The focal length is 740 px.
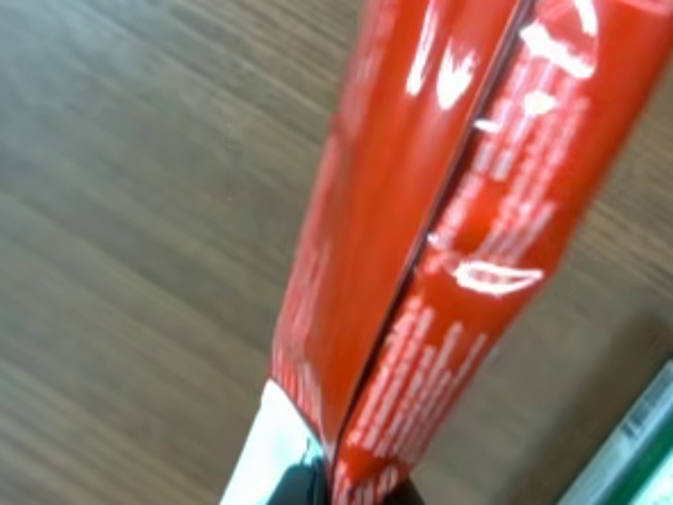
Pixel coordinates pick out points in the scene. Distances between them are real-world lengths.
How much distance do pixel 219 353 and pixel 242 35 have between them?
99mm

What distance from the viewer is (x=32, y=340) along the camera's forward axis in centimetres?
23.8

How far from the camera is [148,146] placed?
0.757ft

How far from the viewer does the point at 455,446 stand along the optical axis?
23.2 cm

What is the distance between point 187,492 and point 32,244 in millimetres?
93

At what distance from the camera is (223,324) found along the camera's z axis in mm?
233

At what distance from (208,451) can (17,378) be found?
0.066 metres

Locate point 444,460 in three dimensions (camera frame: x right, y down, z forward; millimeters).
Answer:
(34, 65, 233)

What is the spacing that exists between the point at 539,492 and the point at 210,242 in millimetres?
129

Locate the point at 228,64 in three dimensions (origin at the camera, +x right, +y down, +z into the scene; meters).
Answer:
(-0.033, -0.058, 0.227)

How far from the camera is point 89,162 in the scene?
0.762ft

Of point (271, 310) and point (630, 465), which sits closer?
point (630, 465)

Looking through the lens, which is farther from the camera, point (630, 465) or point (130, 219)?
point (130, 219)

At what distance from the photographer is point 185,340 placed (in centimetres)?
23.5

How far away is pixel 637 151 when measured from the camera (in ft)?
0.727

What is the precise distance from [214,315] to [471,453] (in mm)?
91

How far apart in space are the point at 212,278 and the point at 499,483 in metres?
0.110

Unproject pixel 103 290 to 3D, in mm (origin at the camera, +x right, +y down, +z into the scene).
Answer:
(-74, 12, 235)

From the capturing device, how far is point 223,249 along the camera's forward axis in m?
0.232

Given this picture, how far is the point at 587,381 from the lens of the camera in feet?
0.748
